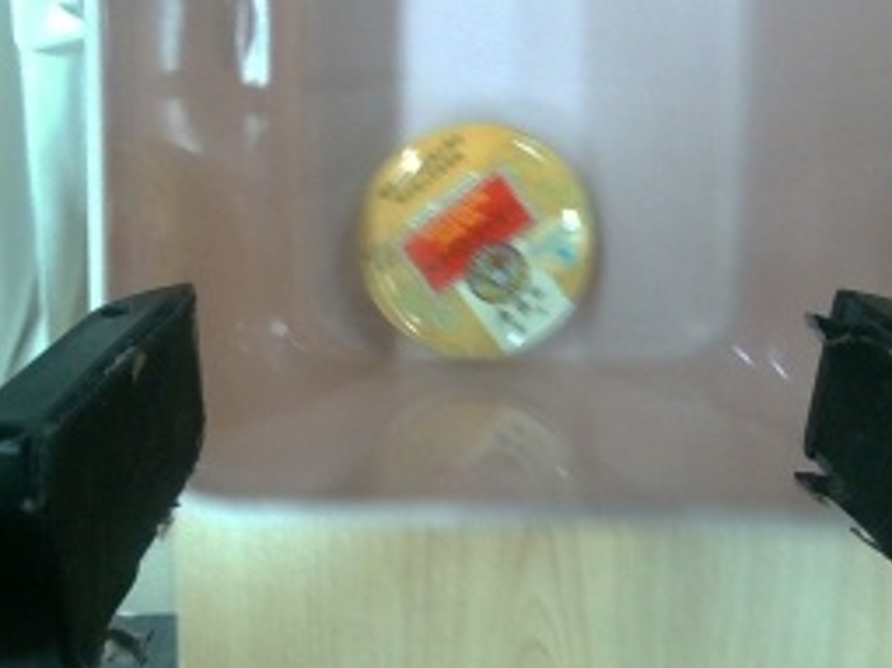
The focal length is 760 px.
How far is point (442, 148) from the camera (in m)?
0.247
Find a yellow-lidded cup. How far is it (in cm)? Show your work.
Location: (477, 239)
Edges: (362, 243), (592, 243)
Apparent size = 592 - 362 = 230 px
Real size: about 7.5 cm
Distance = focal length * real size / apparent size = 760 * 7.5 / 230 = 24.8 cm
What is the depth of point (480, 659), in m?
0.265
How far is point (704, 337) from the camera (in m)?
0.253
